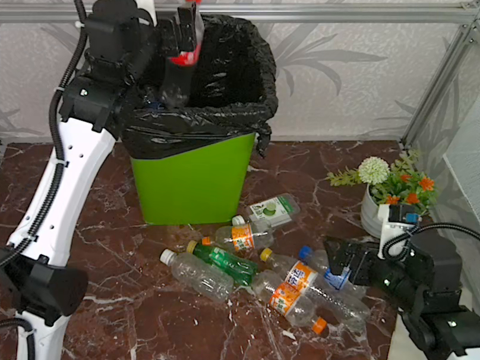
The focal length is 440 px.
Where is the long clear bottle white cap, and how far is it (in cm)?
(190, 268), 91.9 cm
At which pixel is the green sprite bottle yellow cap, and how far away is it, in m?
(242, 270), 0.915 m
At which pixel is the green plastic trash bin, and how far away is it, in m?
(205, 191), 0.997 m
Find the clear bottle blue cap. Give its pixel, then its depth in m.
(321, 284), 0.918 m
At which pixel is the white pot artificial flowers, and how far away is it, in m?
(400, 183), 0.957 m
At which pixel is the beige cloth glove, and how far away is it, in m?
(404, 354), 0.853 m
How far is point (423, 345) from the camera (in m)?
0.569
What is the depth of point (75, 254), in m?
1.010
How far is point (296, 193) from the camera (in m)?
1.128
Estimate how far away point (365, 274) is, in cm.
71.7
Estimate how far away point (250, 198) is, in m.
1.118
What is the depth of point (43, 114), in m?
1.214
